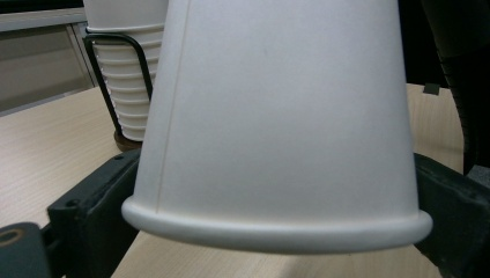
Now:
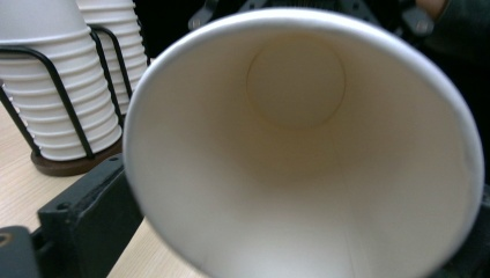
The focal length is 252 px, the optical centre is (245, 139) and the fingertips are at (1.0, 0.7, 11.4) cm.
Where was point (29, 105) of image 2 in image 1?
[119, 88]
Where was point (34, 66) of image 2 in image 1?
[127, 52]
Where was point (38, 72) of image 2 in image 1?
[130, 57]
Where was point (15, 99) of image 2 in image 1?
[109, 81]
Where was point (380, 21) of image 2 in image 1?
out of view
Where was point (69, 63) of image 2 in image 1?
[156, 50]
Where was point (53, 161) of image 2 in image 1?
[131, 141]
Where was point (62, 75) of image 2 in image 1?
[149, 62]
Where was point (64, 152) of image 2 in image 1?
[141, 133]
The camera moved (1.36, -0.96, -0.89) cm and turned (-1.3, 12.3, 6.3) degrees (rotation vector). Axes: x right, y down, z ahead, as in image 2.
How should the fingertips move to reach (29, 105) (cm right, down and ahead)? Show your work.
Match in image 1: (119, 88)
Lens distortion: small
With the camera's turn undone = (119, 88) rotated by (1.3, -12.3, -6.3) degrees = (35, 93)
Shift in y = 93 - 105 = -12 px
Pixels from centre = 93 - 139 = -46 px
Depth = (focal length · move down - pixels from centre · move ahead) / shift = (252 · (-0.96) - (-46) · (-0.89)) / (-12) = (-241.92 - 40.94) / (-12) = -282.86 / (-12) = 23.6 cm
Right of the camera ≈ -20.5 cm
Down from the camera ≈ -3.2 cm
Offset = (right, down, depth) - fingertips = (-20.5, -3.2, 23.6) - (1.0, 0.7, 11.4) = (-21.5, -3.9, 12.2) cm
Between the fingers? no
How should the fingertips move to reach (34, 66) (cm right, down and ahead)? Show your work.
Match in image 1: (127, 52)
Lens distortion: small
With the camera's turn undone = (127, 52) rotated by (1.3, -12.3, -6.3) degrees = (40, 51)
Shift in y = 51 - 66 = -15 px
Pixels from centre = 51 - 139 = -88 px
Depth = (focal length · move down - pixels from centre · move ahead) / shift = (252 · (-0.96) - (-88) · (-0.89)) / (-15) = (-241.92 - 78.32) / (-15) = -320.24 / (-15) = 21.3 cm
Right of the camera ≈ -18.1 cm
Down from the camera ≈ -6.2 cm
Offset = (right, down, depth) - fingertips = (-18.1, -6.2, 21.3) - (1.0, 0.7, 11.4) = (-19.1, -6.9, 9.9) cm
Between the fingers? no
